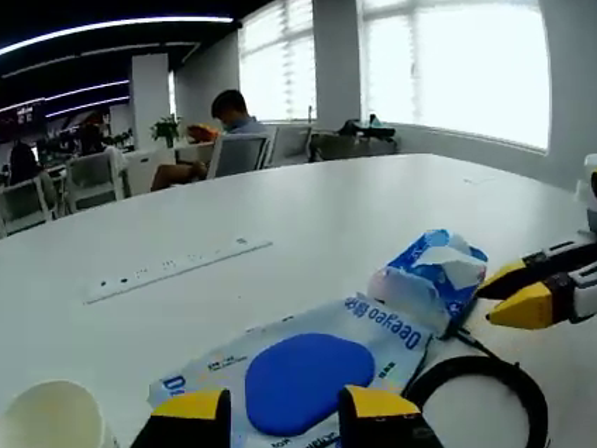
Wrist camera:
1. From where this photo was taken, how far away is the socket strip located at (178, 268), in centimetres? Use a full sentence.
From the lens, the socket strip located at (178, 268) is about 40.6 centimetres away.
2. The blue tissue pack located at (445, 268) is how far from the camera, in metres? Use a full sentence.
From the lens, the blue tissue pack located at (445, 268) is about 0.275 metres away.
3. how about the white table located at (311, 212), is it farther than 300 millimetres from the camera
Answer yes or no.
Yes
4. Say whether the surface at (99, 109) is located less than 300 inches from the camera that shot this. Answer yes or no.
Yes
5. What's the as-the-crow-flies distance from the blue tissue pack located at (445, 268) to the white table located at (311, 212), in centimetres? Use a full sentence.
Going straight from the blue tissue pack located at (445, 268) to the white table located at (311, 212) covers 38.9 centimetres.
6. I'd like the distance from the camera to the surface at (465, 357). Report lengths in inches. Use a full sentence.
The z-distance from the camera to the surface at (465, 357) is 8.5 inches.
